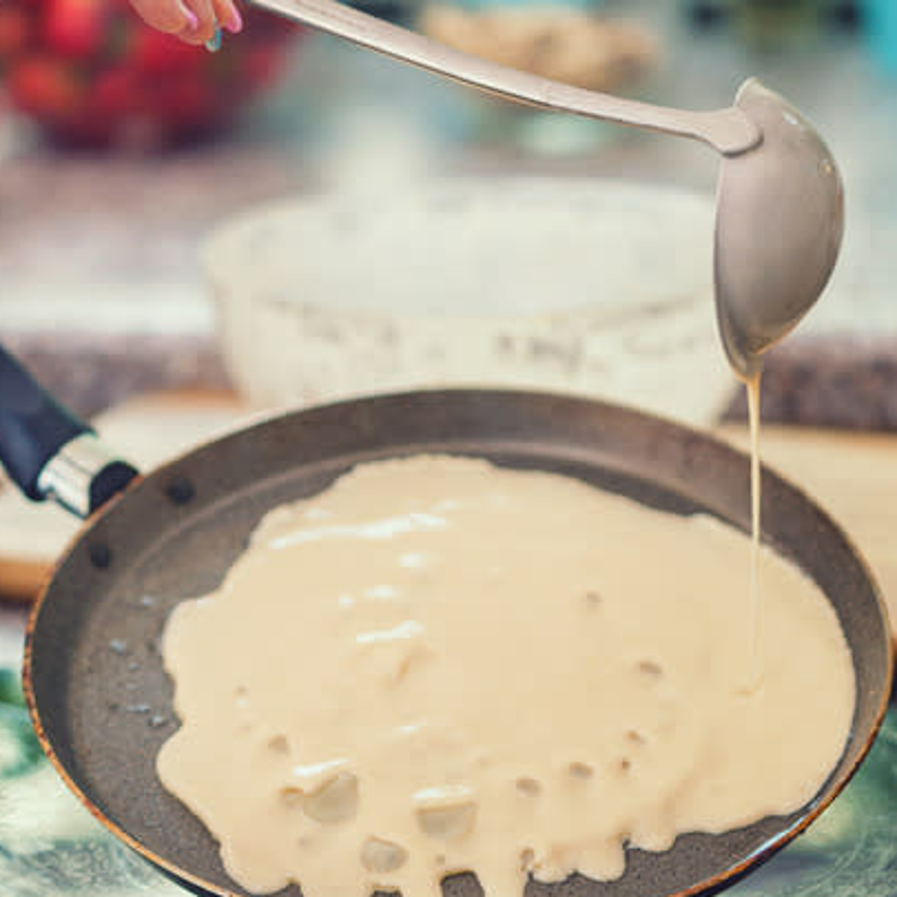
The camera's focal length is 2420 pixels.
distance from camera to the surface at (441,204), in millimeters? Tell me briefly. I'd estimate 947 millimeters.
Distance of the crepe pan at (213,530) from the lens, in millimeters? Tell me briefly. 815 millimeters or so.
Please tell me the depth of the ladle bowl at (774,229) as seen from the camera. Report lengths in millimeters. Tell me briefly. Its depth is about 687 millimeters.
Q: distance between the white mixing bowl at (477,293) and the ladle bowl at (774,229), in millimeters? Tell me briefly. 268 millimeters
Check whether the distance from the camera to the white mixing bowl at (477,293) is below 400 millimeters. no
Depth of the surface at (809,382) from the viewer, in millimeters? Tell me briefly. I'd say 1036 millimeters.
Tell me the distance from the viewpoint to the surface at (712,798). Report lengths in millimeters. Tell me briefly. Somewhere near 699 millimeters.
